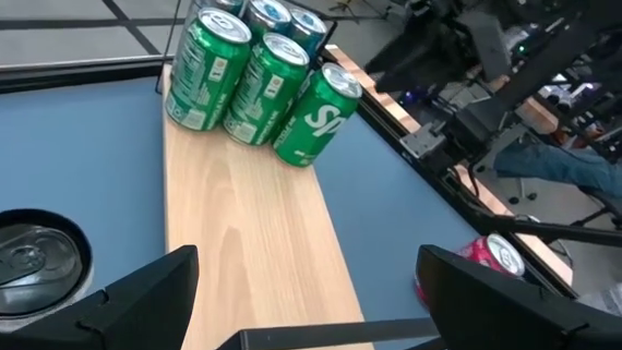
- finger-to-silver-topped can located at (21, 256) gap (inches): 5.1
